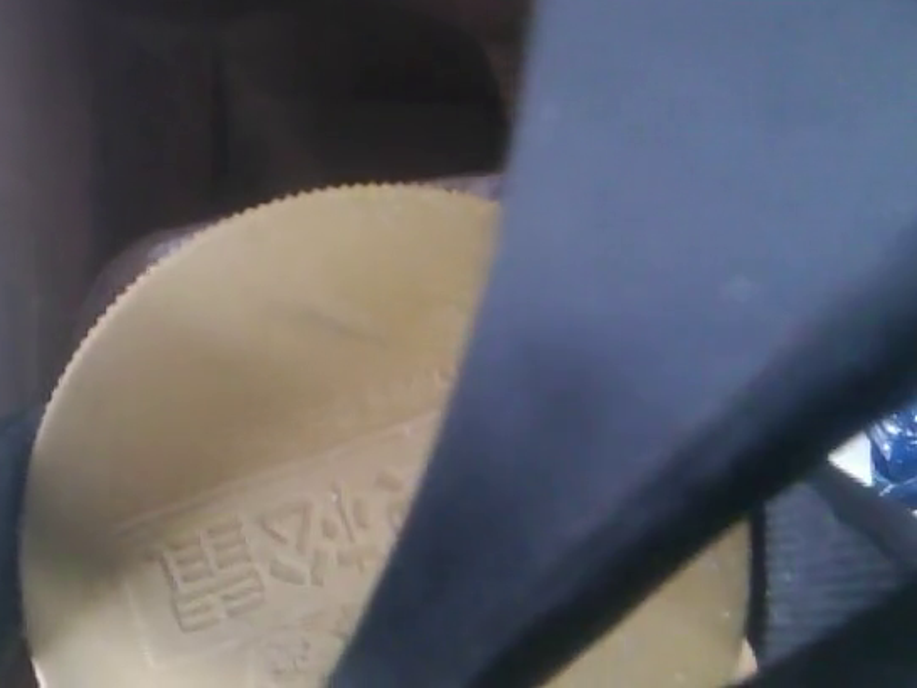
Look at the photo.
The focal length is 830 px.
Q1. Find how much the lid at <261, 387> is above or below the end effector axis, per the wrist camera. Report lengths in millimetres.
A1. 24 millimetres up

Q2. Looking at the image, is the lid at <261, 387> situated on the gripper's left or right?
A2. left

